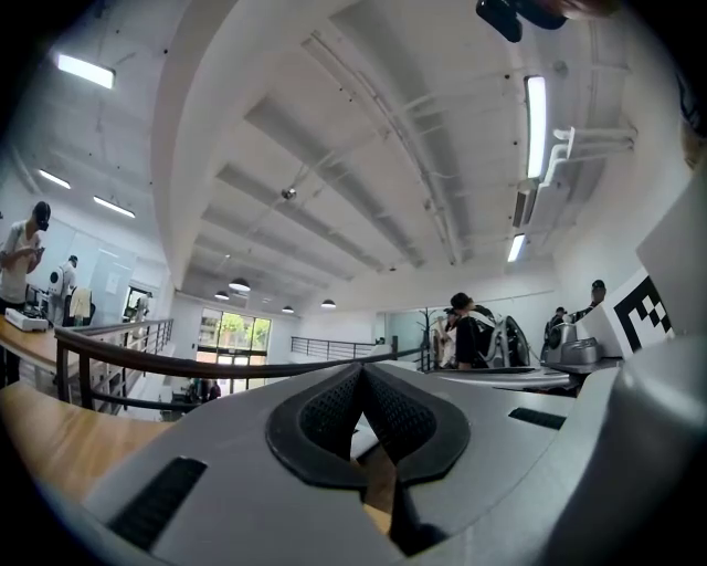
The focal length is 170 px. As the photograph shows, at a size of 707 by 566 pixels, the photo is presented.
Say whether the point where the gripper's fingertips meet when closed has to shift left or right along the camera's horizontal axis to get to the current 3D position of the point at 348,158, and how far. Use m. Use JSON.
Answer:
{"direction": "left", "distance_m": 0.178}

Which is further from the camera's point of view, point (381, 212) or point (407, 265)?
point (407, 265)

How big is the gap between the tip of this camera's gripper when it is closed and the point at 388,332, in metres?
6.742

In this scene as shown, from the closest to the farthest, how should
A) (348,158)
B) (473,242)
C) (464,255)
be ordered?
(348,158), (473,242), (464,255)

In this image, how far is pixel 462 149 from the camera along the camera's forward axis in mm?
1834

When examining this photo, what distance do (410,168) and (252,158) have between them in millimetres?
2707

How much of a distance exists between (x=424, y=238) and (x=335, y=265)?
3.455 metres

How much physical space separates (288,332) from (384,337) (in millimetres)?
4795

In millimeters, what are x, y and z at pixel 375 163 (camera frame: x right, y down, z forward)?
(257, -1894, 2374)

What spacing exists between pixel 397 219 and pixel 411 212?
400 mm

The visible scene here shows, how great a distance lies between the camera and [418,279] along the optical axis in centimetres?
567.5

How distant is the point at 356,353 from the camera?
623.4 centimetres

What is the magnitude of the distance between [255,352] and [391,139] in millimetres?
8861

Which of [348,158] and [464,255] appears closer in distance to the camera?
[348,158]

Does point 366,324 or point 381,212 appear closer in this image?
point 381,212

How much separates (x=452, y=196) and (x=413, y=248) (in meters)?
2.313

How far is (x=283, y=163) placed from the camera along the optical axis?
2.429 meters

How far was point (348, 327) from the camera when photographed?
670.7 cm

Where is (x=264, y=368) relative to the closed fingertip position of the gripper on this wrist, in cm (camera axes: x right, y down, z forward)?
(-58.3, 48.7, 75.8)

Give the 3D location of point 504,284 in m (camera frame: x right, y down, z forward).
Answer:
(4.299, 0.137, 4.040)

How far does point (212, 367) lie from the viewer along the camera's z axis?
0.642 meters

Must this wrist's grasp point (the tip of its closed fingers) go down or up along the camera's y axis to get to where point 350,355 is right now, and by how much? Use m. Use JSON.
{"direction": "down", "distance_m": 2.947}

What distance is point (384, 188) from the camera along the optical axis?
2.892 metres

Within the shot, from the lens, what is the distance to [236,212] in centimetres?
345.4

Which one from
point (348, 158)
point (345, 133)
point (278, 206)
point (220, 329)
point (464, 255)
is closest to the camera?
point (345, 133)

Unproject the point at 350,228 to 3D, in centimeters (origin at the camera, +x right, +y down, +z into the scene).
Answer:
(-22.0, -136.7, 428.5)

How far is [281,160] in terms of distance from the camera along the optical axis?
2.378 metres
